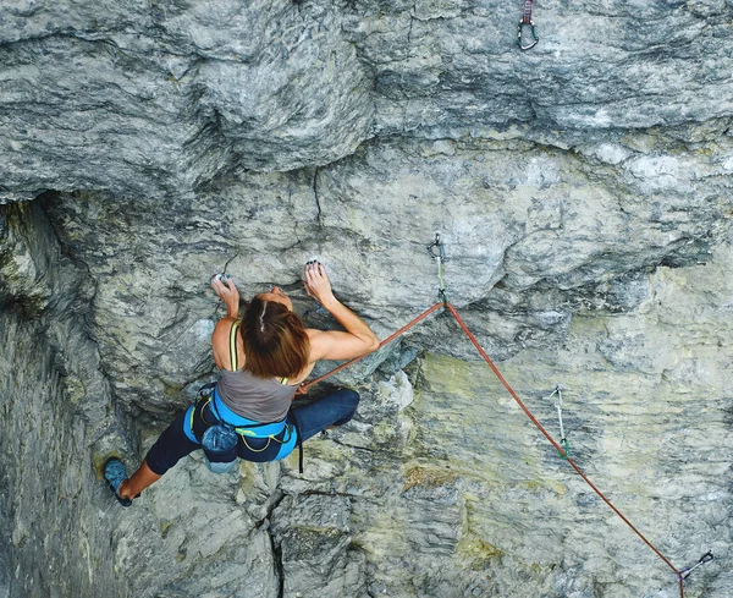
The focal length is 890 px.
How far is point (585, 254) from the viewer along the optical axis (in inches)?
169

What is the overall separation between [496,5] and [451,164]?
2.82ft

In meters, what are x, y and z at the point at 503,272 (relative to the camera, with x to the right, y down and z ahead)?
(0.69, -0.13, 4.43)

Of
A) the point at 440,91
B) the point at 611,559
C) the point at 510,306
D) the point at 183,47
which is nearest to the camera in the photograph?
the point at 183,47

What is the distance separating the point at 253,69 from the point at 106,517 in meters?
3.49

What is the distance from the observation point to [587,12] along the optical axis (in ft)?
11.0

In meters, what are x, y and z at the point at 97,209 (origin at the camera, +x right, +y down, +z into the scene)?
(-1.33, -0.44, 4.39)

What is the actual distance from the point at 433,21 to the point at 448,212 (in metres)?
0.97

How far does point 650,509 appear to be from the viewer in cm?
578

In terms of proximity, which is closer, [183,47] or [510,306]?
[183,47]

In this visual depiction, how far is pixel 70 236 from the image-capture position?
14.8ft

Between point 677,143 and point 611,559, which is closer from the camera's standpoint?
point 677,143

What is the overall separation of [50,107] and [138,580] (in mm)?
3758

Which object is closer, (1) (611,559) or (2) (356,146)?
(2) (356,146)

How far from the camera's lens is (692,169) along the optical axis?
3939 mm

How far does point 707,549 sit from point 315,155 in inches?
156

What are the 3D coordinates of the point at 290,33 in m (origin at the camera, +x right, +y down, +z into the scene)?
(-0.28, -0.98, 3.28)

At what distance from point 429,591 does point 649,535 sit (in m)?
1.67

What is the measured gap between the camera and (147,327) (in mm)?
5004

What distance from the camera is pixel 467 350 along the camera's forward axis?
509 cm

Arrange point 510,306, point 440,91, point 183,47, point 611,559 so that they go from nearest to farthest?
point 183,47, point 440,91, point 510,306, point 611,559

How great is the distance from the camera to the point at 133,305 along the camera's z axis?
490 cm

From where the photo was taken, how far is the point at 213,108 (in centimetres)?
348
